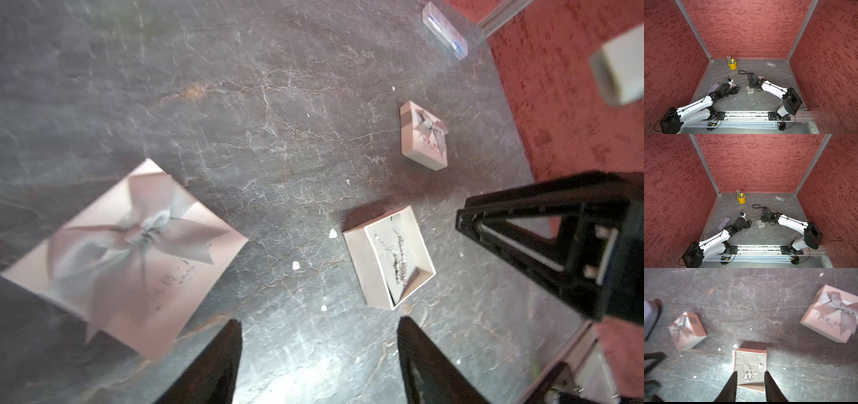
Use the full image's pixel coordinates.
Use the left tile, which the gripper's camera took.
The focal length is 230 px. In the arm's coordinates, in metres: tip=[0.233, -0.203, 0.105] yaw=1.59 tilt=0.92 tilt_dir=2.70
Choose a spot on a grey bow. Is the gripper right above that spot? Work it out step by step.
Grey bow: pixel (125, 255)
Spot straight below the gripper: (257, 308)
Error right in the picture ≈ -0.079 m
Error up in the picture ≈ 0.030 m
Picture right, in the arm's axes = (cos(yaw), sin(yaw)) = (cos(1.59), sin(1.59)) = (-0.019, 1.000)
Picture up, in the arm's axes = (-sin(yaw), cos(yaw)) = (-1.000, -0.019)
Move = error right × picture right + error up × picture up = -0.079 × (-0.019, 1.000) + 0.030 × (-1.000, -0.019) = (-0.028, -0.080) m
Goal = tip + move = (0.233, -0.203) + (-0.028, -0.080) = (0.205, -0.283) m
Length of the move = √((-0.028)² + (-0.080)²) = 0.085 m
Lined up (within 0.02 m)? 0.085 ≥ 0.02, so no
